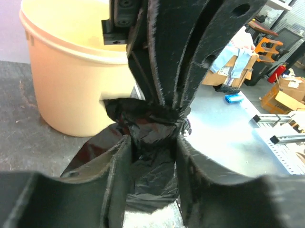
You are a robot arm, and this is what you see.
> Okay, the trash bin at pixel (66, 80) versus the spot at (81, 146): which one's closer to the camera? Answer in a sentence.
The nearer one is the trash bin at pixel (66, 80).
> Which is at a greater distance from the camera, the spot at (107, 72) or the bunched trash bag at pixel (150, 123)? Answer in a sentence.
The spot at (107, 72) is further away.
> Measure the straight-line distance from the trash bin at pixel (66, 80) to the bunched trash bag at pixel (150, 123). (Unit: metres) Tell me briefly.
~0.244 metres
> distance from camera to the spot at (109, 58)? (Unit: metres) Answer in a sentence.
It's roughly 0.292 metres from the lens.
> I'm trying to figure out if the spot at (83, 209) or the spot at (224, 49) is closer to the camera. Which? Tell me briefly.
Going with the spot at (83, 209).
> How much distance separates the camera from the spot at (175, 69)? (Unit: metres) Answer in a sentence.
I'd say 0.106 metres.
